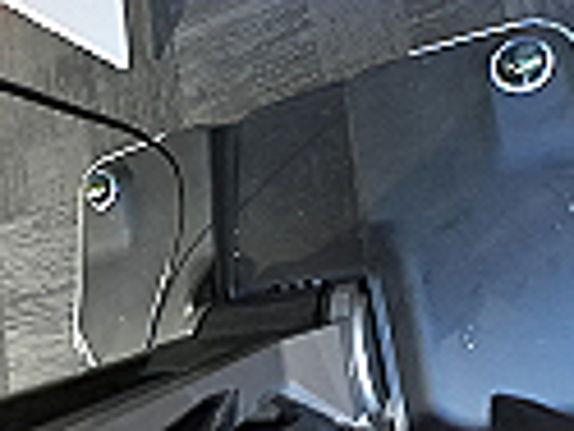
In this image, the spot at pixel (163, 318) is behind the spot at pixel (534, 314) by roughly 17.1 cm.
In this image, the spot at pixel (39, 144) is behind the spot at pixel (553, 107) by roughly 64.7 cm.
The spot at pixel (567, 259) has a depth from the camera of 35.1 cm.
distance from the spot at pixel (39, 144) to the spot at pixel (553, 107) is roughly 109.7 cm
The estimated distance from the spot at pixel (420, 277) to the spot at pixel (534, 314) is 10.5 cm.
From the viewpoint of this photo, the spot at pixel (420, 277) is 40.1 cm away.
